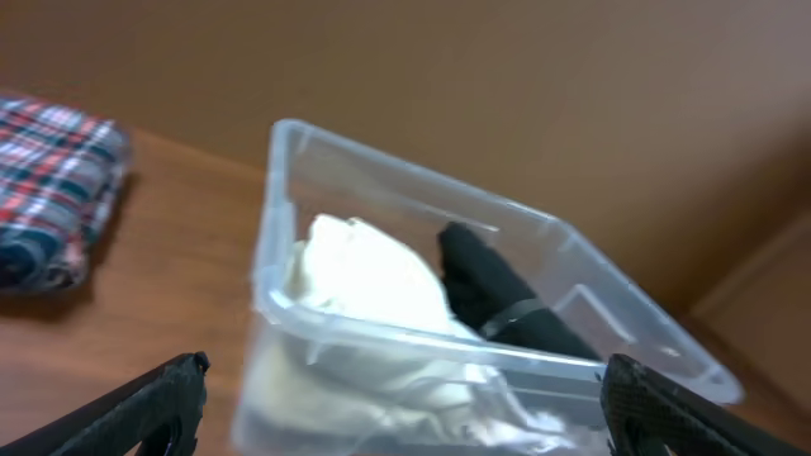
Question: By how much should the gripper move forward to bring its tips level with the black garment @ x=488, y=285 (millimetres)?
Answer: 258 mm

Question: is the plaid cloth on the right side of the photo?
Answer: no, it's on the left

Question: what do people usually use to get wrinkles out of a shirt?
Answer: an iron

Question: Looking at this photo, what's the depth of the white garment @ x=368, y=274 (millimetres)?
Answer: 322 mm

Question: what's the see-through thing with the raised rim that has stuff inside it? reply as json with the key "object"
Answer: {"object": "clear plastic bin"}

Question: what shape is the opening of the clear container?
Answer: a rectangle with rounded corners

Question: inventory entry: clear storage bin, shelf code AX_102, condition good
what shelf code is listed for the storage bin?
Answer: the shelf code listed is AX_102.

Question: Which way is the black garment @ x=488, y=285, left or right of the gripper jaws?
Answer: right

